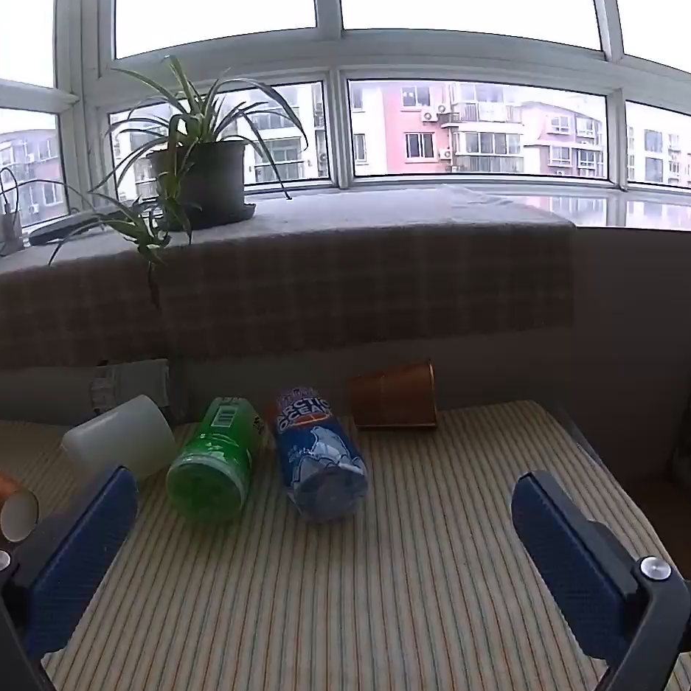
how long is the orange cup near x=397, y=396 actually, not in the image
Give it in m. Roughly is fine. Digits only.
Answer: 0.09
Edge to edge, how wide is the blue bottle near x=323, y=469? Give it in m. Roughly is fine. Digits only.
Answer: 0.06
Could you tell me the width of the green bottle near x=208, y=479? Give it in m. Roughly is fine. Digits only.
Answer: 0.06
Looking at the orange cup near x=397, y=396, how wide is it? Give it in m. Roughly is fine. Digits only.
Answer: 0.06
